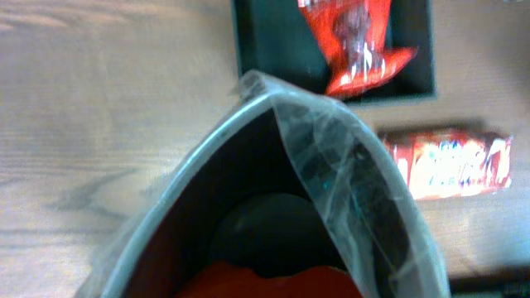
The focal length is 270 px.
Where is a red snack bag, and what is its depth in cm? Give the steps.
Pixel: (453, 161)
Edges: (446, 130), (451, 196)
Apparent span = √((451 - 446)² + (196 - 130)²) = 66 px
Actual span ≈ 7.9 cm
Depth = focal length · actual span / apparent span = 270 · 7.9 / 66 = 32.3 cm
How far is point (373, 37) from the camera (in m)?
0.289
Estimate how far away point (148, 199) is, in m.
0.340
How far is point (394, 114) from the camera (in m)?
0.345
